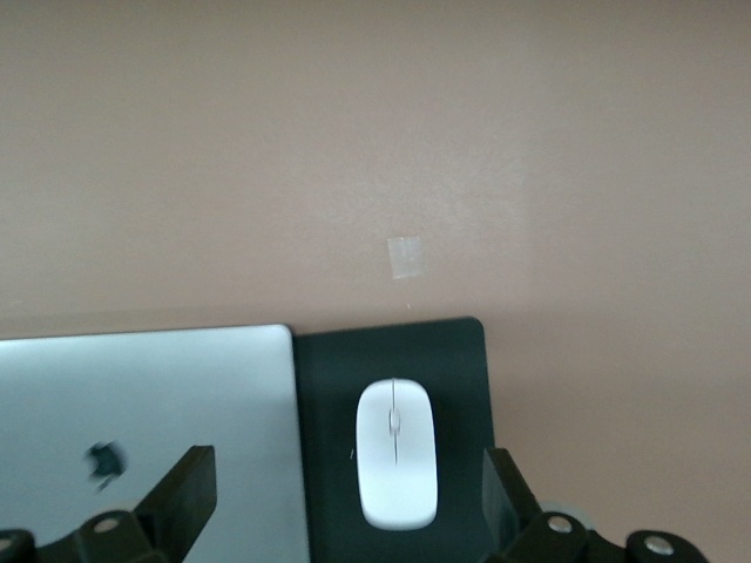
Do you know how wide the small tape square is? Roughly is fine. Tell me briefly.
Around 25 millimetres across.
